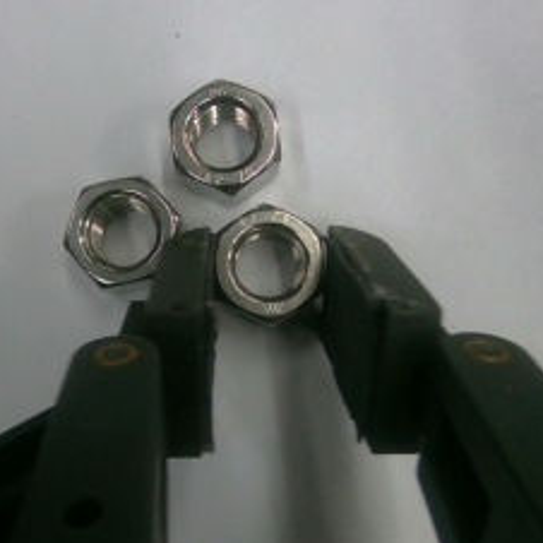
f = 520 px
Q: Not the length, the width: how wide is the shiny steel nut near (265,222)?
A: 0.018 m
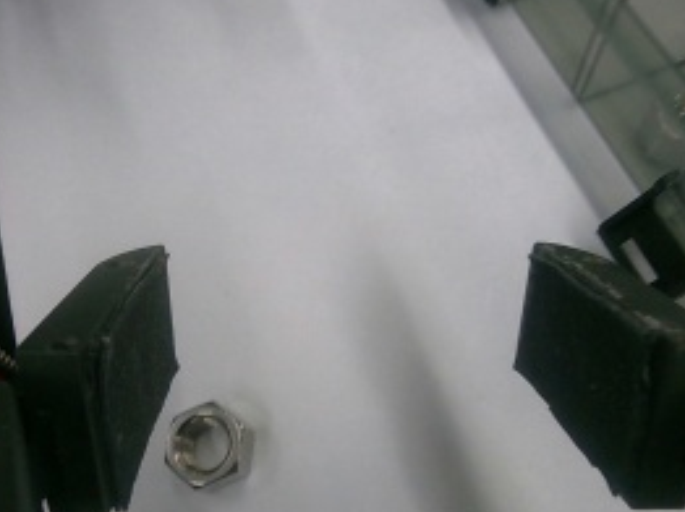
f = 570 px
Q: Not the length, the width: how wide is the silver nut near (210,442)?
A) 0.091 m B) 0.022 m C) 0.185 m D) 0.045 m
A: B)
